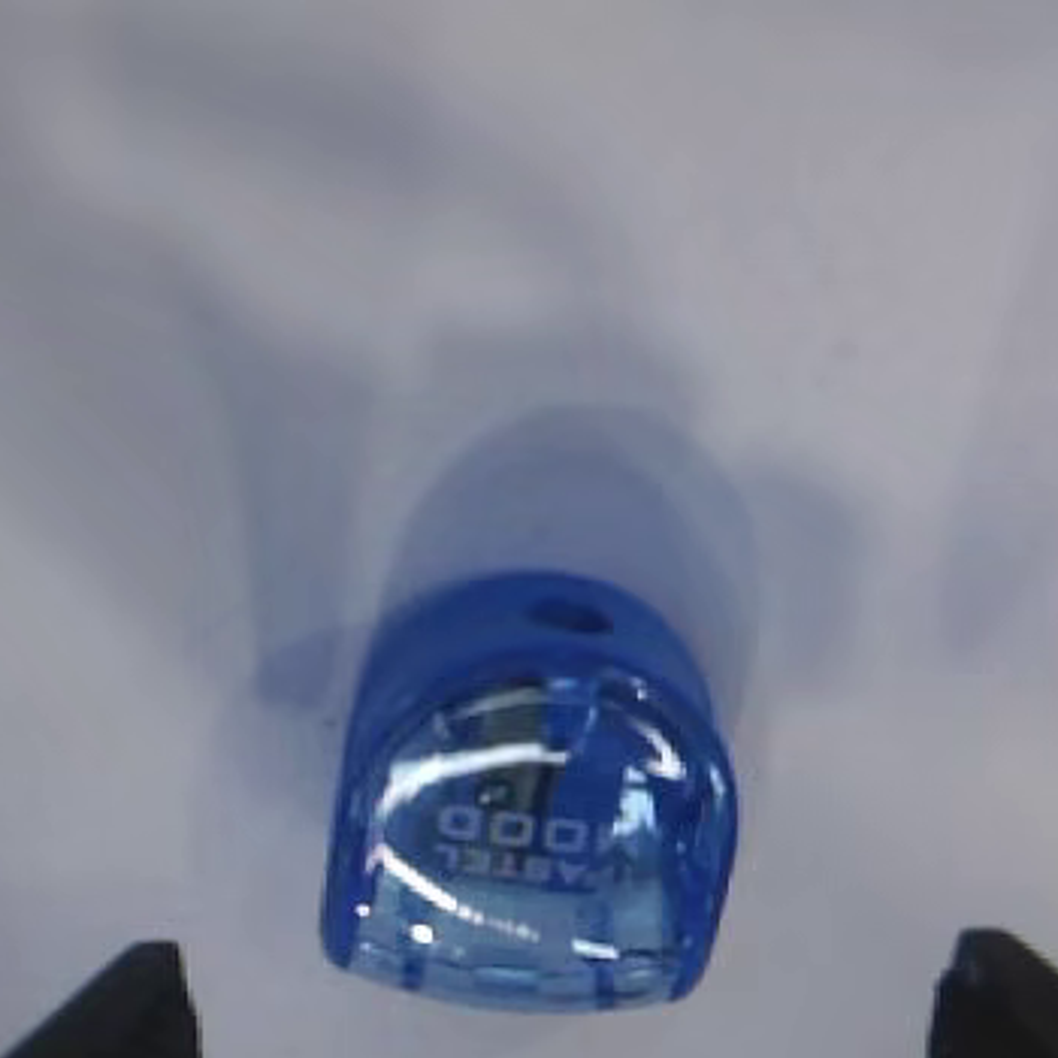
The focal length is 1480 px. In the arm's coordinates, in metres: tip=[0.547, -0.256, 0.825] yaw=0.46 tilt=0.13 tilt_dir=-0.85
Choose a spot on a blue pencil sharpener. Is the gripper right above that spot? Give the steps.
Blue pencil sharpener: at (536, 829)
Going straight down, the gripper lands at: (550, 878)
Error right in the picture ≈ -0.002 m
Error up in the picture ≈ 0.005 m
Picture right, in the arm's axes = (cos(yaw), sin(yaw)) = (cos(0.46), sin(0.46)) = (0.896, 0.444)
Picture up, in the arm's axes = (-sin(yaw), cos(yaw)) = (-0.444, 0.896)
Move = error right · picture right + error up · picture up = -0.002 · (0.896, 0.444) + 0.005 · (-0.444, 0.896) = (-0.004, 0.004) m
New position = tip + move = (0.547, -0.256) + (-0.004, 0.004) = (0.543, -0.252) m
Distance to move = √((-0.004)² + 0.004²) = 0.006 m
Lined up (within 0.02 m)? 0.006 < 0.02, so yes
